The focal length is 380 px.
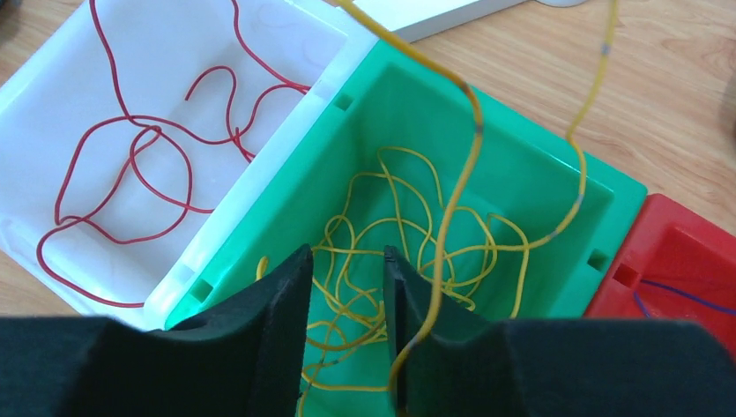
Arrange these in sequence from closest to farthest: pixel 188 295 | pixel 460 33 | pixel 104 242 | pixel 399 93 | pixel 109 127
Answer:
pixel 188 295 < pixel 399 93 < pixel 109 127 < pixel 104 242 < pixel 460 33

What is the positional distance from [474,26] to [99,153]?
235 mm

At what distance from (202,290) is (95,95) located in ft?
0.378

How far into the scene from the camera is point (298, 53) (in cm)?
18.3

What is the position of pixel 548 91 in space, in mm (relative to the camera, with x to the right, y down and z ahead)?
(112, -73, 235)

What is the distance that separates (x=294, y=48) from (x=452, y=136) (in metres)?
0.086

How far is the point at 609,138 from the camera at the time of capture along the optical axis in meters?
0.227

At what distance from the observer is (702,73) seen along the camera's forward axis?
0.234 m

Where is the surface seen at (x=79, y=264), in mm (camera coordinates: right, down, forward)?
(-136, 26, 176)

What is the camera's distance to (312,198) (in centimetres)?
16.8

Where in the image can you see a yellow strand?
(467,174)

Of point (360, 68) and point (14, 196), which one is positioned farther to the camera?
point (14, 196)

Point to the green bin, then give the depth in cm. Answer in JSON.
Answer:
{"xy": [523, 130], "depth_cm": 14.7}

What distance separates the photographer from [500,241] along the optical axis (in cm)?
21.0

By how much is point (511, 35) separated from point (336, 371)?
231 millimetres

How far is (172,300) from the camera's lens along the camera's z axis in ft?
0.444

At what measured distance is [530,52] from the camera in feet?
0.790

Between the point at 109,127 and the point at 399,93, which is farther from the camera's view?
the point at 109,127

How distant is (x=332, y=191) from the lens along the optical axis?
18.8 centimetres
